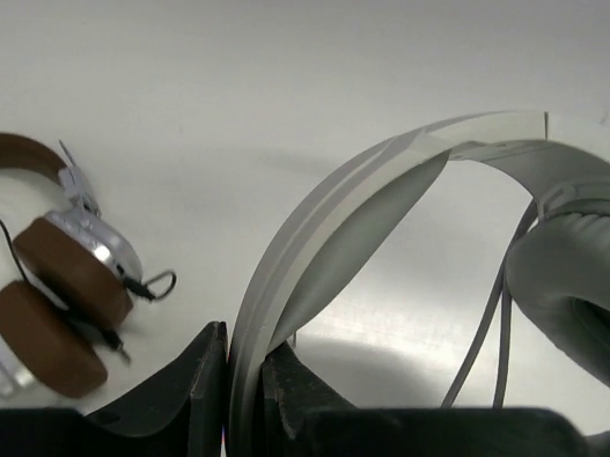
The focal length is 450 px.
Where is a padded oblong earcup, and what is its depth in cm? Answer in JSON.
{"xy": [56, 353], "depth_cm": 23.4}
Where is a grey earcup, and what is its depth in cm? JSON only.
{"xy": [567, 268], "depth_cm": 14.4}
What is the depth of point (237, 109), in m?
0.367
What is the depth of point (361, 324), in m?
0.314
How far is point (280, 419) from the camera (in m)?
0.072
